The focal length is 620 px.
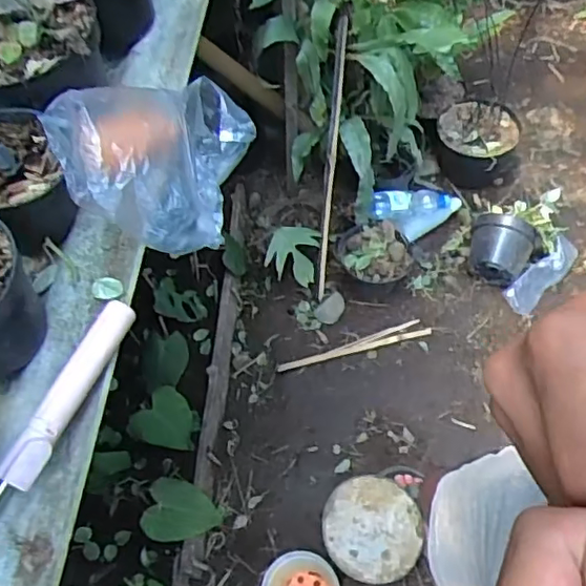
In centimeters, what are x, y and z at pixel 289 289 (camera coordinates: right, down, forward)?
(-0.9, -0.9, 151.7)

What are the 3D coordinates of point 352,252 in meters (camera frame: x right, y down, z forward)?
(0.140, -0.096, 1.456)

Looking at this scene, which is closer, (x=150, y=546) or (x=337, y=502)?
(x=337, y=502)

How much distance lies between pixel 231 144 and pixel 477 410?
967 mm

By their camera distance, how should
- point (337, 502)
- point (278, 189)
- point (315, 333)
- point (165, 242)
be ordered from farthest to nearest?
point (278, 189) > point (315, 333) > point (337, 502) > point (165, 242)

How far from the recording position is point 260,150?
1663mm

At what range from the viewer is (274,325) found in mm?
1488

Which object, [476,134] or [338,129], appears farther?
[476,134]

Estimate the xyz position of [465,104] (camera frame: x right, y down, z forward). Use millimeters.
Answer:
(449, -490, 1601)

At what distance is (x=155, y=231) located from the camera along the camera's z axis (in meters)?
0.556

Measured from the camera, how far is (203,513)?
4.104 feet

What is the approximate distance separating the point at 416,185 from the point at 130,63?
41.60 inches

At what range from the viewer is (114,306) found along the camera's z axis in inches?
21.50

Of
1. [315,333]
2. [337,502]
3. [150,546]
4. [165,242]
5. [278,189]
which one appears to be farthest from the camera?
[278,189]

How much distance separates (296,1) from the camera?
3.940 feet

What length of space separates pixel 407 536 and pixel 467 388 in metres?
0.394

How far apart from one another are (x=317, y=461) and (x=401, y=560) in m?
0.287

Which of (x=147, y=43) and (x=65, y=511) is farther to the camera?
(x=147, y=43)

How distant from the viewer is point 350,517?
3.721 feet

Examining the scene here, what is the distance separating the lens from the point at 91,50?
1.990 feet

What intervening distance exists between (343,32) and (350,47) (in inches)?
1.37

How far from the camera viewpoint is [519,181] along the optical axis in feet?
5.431

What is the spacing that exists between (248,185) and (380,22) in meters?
0.538
